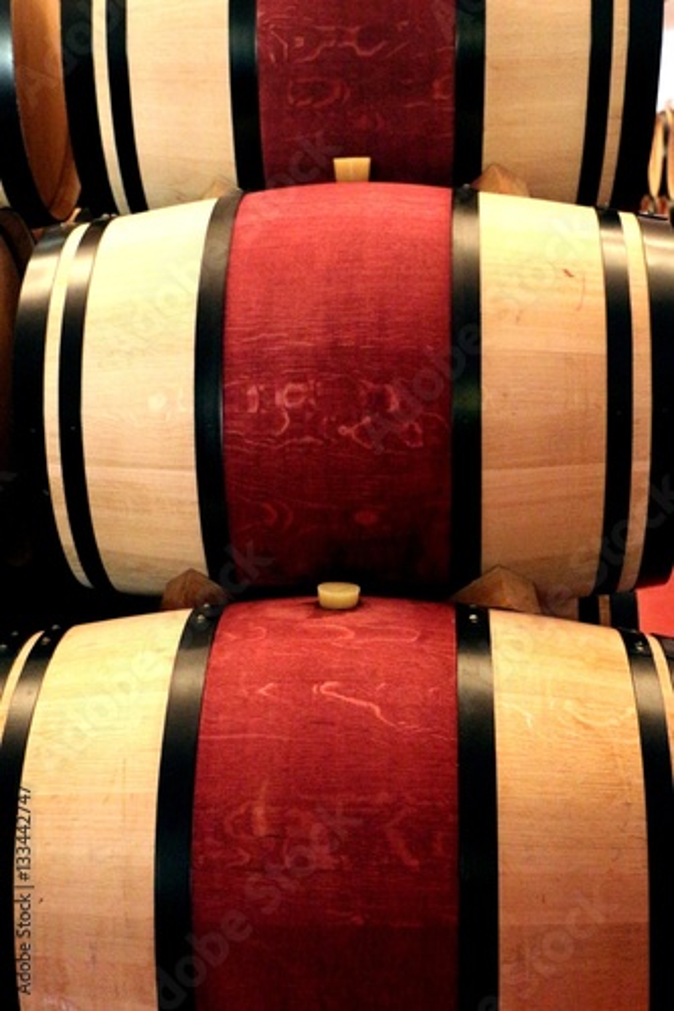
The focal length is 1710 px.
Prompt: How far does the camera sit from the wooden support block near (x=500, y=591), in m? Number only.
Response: 2.91

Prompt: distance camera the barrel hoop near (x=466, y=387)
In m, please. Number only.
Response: 2.81

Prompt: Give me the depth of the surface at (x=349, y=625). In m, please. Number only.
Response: 2.79

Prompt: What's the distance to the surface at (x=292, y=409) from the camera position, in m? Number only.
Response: 2.83

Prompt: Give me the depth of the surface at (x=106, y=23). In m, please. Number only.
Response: 3.17

